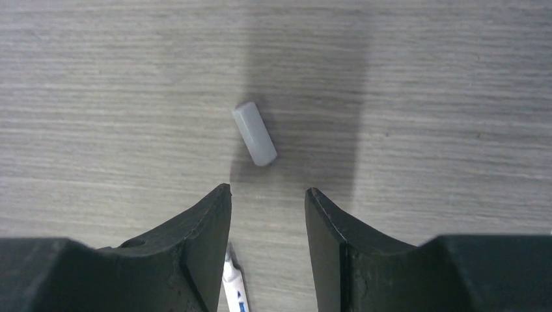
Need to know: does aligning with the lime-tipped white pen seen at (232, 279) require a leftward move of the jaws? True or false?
true
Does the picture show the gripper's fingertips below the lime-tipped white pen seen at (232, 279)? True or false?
false
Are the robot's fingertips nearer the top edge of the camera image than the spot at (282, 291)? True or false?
true
